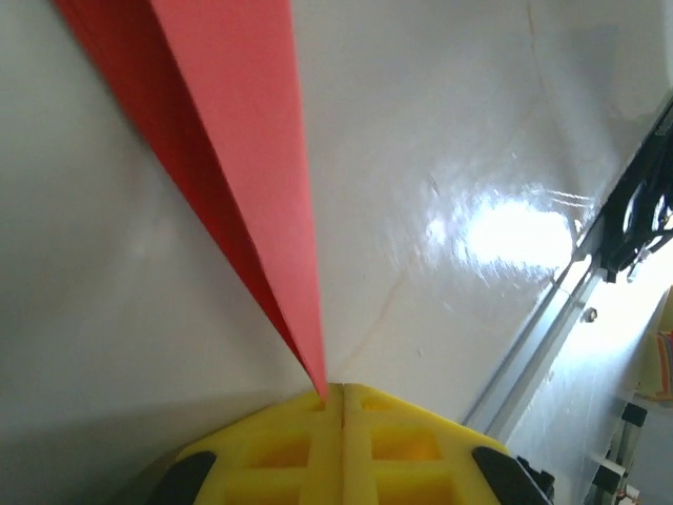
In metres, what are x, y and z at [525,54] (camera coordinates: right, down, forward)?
(0.055, -0.058, 0.121)

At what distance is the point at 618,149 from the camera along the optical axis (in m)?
0.222

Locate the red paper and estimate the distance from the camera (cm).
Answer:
(243, 159), 5.6 cm

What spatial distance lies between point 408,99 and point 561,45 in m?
0.084

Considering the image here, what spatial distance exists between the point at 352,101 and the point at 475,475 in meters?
0.065

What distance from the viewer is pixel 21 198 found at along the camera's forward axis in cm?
4.7

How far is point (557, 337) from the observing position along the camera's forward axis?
229mm

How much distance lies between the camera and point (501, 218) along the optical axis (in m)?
0.139

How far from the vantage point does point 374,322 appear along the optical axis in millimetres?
103

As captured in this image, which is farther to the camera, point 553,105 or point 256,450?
point 553,105

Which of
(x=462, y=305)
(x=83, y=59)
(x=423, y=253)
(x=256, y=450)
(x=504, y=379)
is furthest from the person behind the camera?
(x=504, y=379)

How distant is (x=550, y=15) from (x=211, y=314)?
5.21 inches

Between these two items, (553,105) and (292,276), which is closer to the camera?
(292,276)

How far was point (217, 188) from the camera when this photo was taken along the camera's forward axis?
55 mm

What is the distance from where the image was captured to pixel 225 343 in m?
0.073

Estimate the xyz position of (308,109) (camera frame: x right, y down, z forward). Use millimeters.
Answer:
(-5, -25, 72)

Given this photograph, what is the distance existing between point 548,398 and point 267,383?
231 millimetres

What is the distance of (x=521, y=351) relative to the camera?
0.193m
